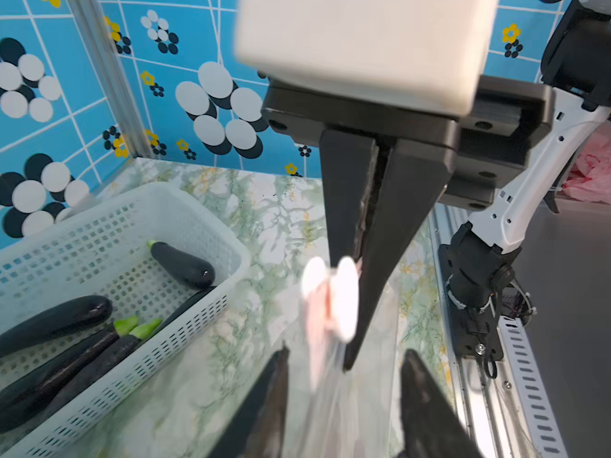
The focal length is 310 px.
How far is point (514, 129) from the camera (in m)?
0.11
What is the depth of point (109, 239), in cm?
50.6
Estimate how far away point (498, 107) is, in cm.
10.9
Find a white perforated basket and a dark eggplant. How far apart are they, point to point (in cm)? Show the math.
White perforated basket: at (88, 255), depth: about 48.9 cm
Dark eggplant: at (190, 269), depth: about 48.1 cm
Gap in the image plane: about 16.6 cm
Depth gap = 48.9 - 48.1 = 0.8 cm
Distance = sqrt(gap in the image plane^2 + depth gap^2) = sqrt(16.6^2 + 0.8^2) = 16.6 cm
